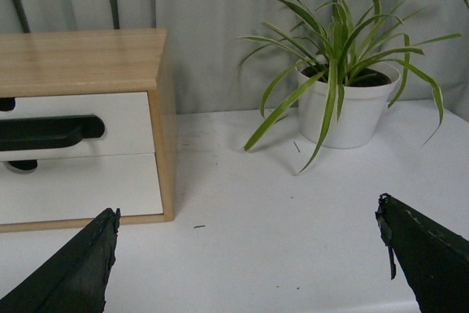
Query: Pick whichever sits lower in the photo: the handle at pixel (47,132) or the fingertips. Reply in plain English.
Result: The fingertips are lower in the photo.
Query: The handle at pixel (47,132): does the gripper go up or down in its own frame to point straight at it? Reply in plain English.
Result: Shift down.
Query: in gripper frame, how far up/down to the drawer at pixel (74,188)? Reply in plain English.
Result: You'd move 196 millimetres down.
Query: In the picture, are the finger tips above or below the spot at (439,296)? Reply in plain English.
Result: In the picture, the finger tips are above the spot at (439,296).
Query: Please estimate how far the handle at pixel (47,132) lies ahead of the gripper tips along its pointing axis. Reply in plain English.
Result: Roughly 227 millimetres ahead of the tips.
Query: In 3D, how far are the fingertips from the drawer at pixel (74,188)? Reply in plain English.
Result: Something like 367 millimetres.
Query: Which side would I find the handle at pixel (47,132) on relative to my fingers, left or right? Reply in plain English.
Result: That's left.
